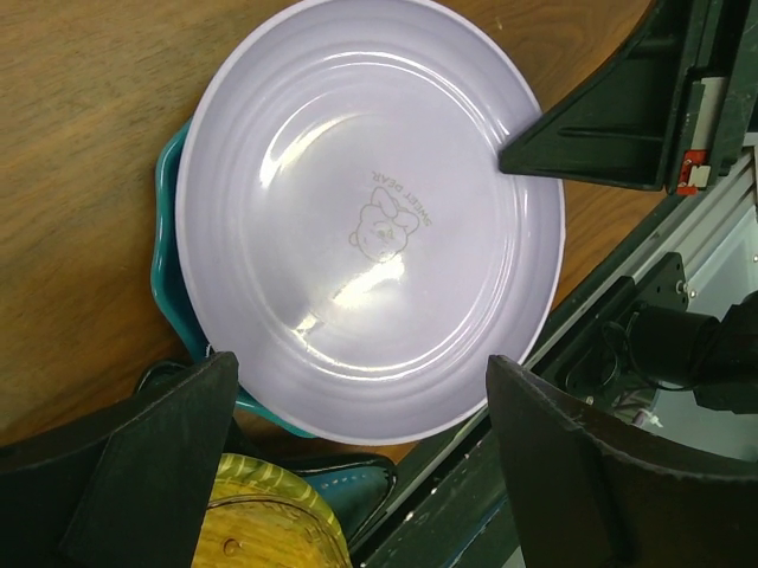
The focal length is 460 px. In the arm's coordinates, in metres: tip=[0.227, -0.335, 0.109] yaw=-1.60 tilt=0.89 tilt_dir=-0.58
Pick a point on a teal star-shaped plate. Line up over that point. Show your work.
Teal star-shaped plate: pixel (167, 266)
Going straight down, the gripper lands at: (276, 324)
Offset right in the picture ≈ -0.045 m
Offset up in the picture ≈ 0.029 m
Picture right, in the arm's axes = (cos(yaw), sin(yaw)) = (cos(-1.60), sin(-1.60)) = (-0.029, -1.000)
Picture up, in the arm's axes = (-sin(yaw), cos(yaw)) = (1.000, -0.029)
Move = offset right × picture right + offset up × picture up = -0.045 × (-0.029, -1.000) + 0.029 × (1.000, -0.029) = (0.030, 0.044) m
New position = tip + move = (0.227, -0.335) + (0.030, 0.044) = (0.257, -0.291) m
Length of the move = √(0.030² + 0.044²) = 0.053 m
Lined up already (within 0.02 m)? 0.053 ≥ 0.02, so no
